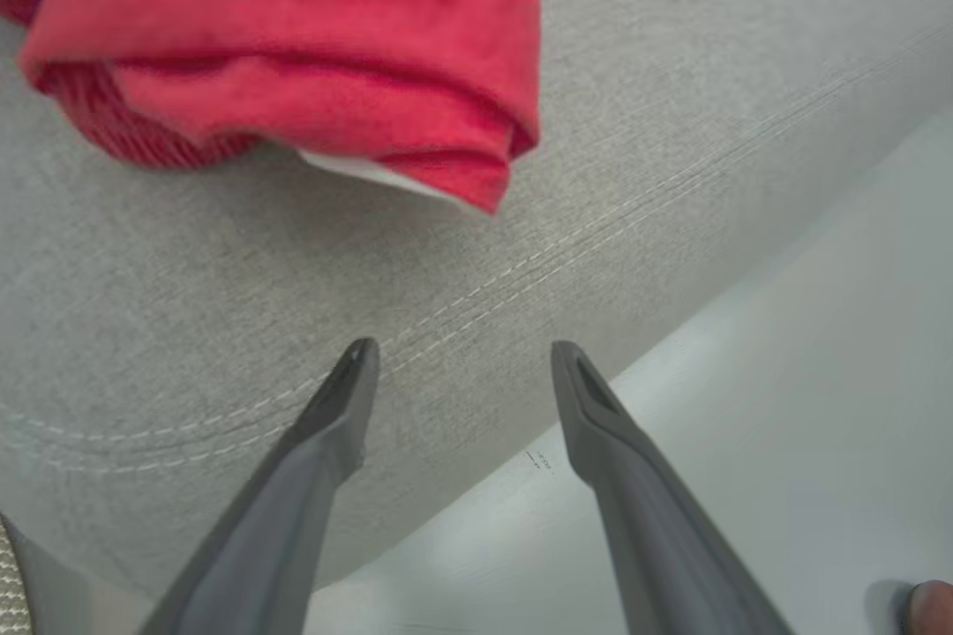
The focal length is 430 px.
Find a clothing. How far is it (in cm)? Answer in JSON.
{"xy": [280, 79], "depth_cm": 7.6}
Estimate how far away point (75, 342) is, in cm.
11.4
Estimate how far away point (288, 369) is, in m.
0.119
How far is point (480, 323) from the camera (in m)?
0.142
